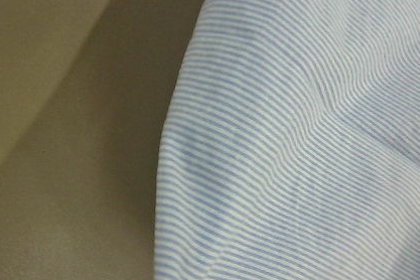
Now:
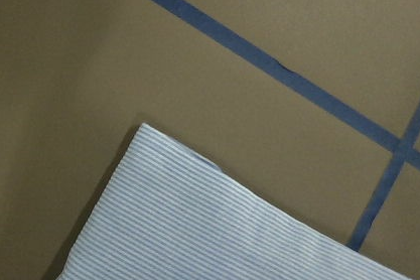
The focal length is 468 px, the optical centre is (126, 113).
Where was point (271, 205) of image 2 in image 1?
out of view
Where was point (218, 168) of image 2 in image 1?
out of view
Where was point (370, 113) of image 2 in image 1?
out of view
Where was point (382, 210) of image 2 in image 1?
out of view
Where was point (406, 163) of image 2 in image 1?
out of view
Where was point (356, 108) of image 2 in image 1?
out of view
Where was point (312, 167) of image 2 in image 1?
out of view
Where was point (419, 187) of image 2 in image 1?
out of view
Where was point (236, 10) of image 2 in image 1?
out of view
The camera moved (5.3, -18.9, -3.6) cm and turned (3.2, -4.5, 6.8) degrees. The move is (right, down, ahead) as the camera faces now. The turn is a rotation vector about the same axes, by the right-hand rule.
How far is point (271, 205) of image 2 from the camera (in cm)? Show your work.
In image 1: out of view, so can't triangulate
Depth ≈ 26.6 cm
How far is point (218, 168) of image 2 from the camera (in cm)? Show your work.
In image 1: out of view, so can't triangulate
Depth ≈ 26.7 cm
